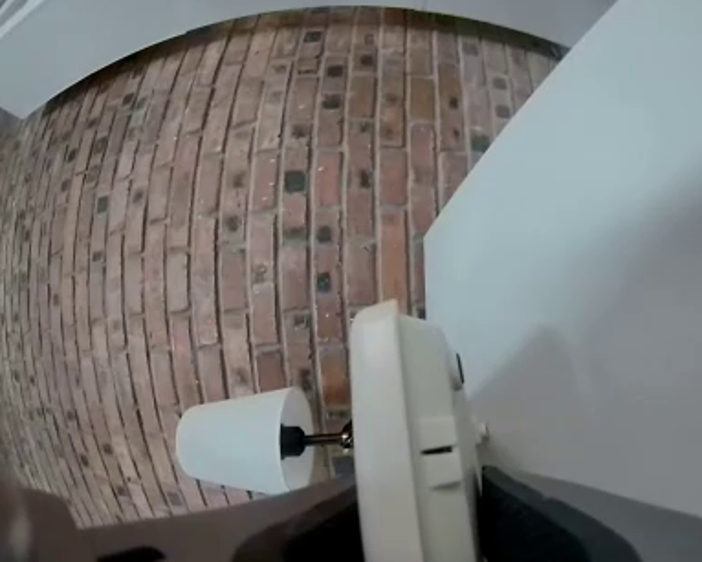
depth of the telephone at (x=409, y=498)
[A] 0.036 m
[B] 0.085 m
[C] 0.023 m
[D] 0.055 m
Answer: D
The spot at pixel (x=523, y=132) is how far from the camera?
[A] 0.136 m
[B] 0.265 m
[C] 0.517 m
[D] 0.070 m
Answer: A
Is the spot at pixel (x=211, y=302) out past 1 m from the camera?
[A] No
[B] Yes
Answer: A
what is distance of the spot at pixel (x=600, y=339) to the camera
[A] 0.164 m
[B] 0.077 m
[C] 0.112 m
Answer: B
Tell me the distance from the viewpoint to the spot at pixel (x=625, y=425).
[A] 0.019 m
[B] 0.033 m
[C] 0.057 m
Answer: C
